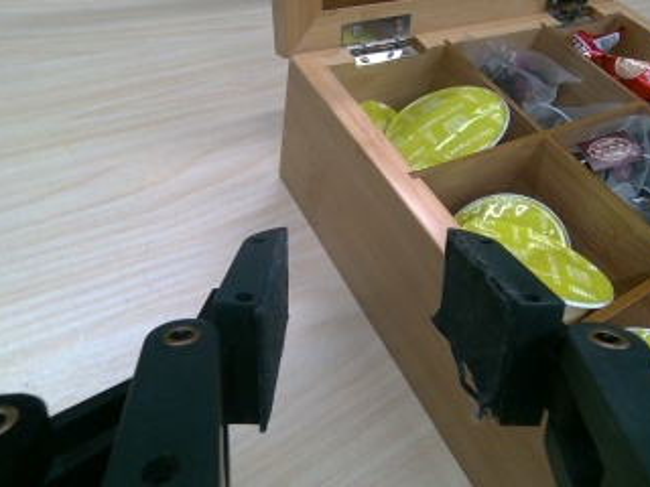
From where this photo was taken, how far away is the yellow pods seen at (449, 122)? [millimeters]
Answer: 187
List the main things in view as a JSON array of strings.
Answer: ["wooden box with compartments", "yellow-green pods", "red wrappers", "clear plastic packets", "metal hinges", "black gripper fingers", "pale wood-grain surface"]
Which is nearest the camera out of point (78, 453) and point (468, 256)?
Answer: point (78, 453)
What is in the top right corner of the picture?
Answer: There are shiny red wrappers in a compartment of the box there.
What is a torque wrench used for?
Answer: A torque wrench is used to tighten a bolt or nut to a set torque.
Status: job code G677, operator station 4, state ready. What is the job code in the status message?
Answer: The job code is G677.
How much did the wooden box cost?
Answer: The photo doesn't show what the box cost, so I can't tell.
